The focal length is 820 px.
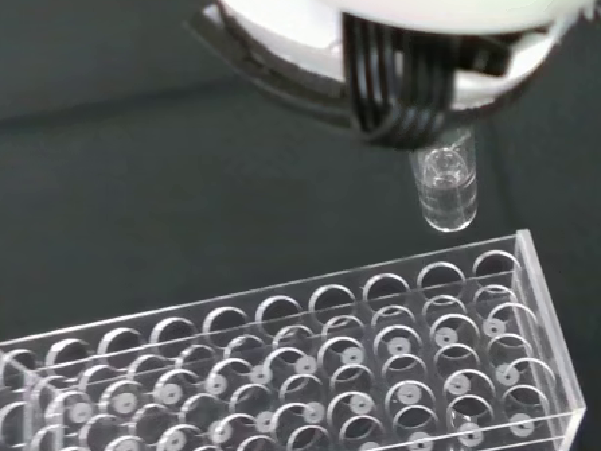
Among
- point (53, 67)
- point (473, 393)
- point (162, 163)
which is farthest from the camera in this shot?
point (53, 67)

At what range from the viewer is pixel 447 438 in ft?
1.269

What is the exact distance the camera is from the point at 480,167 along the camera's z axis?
0.457m

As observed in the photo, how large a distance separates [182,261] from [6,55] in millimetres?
216

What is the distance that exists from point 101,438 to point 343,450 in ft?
0.408

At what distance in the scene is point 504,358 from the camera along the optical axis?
0.399 meters

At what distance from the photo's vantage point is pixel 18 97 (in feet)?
1.798

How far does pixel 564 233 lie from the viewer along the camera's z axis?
0.428 metres

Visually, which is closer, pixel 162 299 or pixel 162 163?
pixel 162 299

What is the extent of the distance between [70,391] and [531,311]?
0.781 feet

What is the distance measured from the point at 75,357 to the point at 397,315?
17.2cm

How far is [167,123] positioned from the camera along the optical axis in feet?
1.687

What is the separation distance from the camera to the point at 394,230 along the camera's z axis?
44.7 centimetres

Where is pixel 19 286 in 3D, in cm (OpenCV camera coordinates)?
(-16.2, 3.5, 47.7)

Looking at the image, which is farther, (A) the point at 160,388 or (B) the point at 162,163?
(B) the point at 162,163

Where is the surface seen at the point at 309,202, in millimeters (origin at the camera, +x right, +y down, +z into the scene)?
(5, -13, 467)

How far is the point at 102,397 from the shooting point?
427mm

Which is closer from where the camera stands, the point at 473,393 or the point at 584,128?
the point at 473,393

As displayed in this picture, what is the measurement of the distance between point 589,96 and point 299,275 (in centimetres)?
19.2

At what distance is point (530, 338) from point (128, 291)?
0.718 ft

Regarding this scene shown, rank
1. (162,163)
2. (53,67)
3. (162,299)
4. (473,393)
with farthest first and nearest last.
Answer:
(53,67), (162,163), (162,299), (473,393)

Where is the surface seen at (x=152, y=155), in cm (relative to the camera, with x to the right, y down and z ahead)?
(-9.0, -4.3, 50.4)

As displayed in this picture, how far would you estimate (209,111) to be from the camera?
20.16 inches
